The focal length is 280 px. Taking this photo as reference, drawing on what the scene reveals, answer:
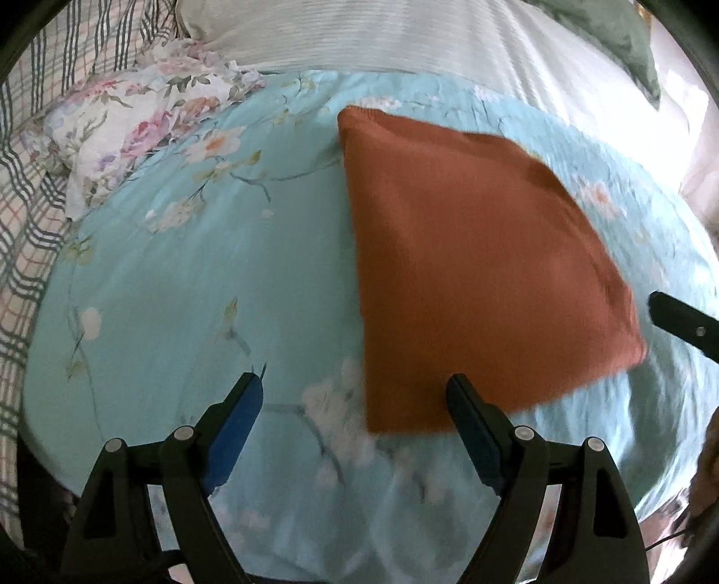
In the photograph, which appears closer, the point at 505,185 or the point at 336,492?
the point at 336,492

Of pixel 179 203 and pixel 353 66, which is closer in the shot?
pixel 179 203

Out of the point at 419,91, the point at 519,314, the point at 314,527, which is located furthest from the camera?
the point at 419,91

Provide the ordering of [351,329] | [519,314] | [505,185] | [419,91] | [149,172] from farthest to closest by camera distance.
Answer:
[419,91], [149,172], [505,185], [351,329], [519,314]

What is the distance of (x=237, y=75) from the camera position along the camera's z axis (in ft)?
1.276

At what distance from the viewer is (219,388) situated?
150 millimetres

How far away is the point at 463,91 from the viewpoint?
0.394 metres

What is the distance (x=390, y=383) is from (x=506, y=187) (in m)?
0.209

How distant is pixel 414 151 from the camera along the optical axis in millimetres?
238

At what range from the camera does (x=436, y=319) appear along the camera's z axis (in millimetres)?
138

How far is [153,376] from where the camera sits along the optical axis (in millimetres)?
150

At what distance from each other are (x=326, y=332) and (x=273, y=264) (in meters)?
0.072

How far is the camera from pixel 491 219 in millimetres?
183

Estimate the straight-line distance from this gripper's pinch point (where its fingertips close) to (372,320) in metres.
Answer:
0.030

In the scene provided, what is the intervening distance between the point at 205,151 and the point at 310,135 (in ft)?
0.503

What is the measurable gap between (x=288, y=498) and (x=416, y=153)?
288 mm

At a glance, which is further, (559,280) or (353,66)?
(353,66)

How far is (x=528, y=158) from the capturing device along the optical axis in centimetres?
25.4

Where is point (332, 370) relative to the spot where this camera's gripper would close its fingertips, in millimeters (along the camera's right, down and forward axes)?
(-13, 6, 28)

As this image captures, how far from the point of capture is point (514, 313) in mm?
140

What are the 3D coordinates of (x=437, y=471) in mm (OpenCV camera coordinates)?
(44, 91, 123)

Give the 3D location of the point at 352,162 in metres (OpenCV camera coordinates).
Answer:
(-0.003, -0.126, 0.233)

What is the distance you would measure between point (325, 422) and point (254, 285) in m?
0.109

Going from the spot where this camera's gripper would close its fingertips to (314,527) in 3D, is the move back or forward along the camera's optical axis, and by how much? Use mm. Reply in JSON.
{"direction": "back", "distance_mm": 22}

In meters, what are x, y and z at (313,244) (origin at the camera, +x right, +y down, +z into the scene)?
(-0.033, -0.044, 0.215)

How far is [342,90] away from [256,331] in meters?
0.440

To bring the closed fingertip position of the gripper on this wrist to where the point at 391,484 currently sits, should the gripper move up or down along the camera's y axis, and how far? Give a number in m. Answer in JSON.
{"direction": "down", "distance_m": 0.061}
